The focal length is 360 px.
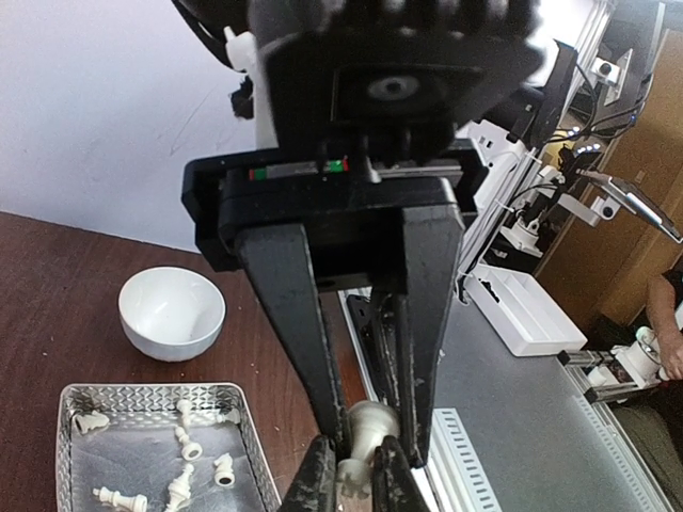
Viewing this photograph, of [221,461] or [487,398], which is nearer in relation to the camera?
[221,461]

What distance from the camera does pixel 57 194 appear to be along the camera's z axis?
1.537 feet

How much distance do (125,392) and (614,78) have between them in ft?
2.913

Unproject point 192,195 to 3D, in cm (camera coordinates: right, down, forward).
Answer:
(-4.8, -2.1, 10.0)

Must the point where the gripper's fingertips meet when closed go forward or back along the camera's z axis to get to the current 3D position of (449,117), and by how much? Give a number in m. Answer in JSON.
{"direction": "back", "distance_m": 0.029}

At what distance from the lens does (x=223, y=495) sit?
0.259m

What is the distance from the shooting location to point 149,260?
1.551 feet

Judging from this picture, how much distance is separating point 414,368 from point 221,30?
0.137 metres

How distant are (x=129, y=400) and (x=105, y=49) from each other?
0.482m

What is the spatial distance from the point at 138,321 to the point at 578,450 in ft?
2.202

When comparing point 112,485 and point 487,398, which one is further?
point 487,398

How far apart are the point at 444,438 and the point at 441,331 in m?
0.381

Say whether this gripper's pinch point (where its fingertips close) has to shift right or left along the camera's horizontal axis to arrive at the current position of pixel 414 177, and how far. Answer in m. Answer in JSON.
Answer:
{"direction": "right", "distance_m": 0.019}

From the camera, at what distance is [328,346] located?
0.098 m

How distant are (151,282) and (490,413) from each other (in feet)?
1.610

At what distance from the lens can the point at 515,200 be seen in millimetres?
661

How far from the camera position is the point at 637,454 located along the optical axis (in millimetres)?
495

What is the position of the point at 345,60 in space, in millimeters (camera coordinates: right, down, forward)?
(-1, -27, 41)

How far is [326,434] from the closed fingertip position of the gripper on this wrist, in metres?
0.010

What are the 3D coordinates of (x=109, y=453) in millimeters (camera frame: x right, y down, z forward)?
(-214, 166, 239)

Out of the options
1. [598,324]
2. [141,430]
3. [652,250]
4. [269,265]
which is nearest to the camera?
[269,265]

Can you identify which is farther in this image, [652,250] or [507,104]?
[652,250]

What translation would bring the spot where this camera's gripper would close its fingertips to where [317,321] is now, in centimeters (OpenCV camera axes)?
(-1.0, -3.8, 0.1)

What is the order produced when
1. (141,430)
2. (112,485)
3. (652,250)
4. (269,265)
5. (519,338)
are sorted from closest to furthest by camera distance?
1. (269,265)
2. (112,485)
3. (141,430)
4. (519,338)
5. (652,250)

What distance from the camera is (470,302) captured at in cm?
74.4

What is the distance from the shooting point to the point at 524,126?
335 mm

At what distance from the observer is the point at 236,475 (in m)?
0.280
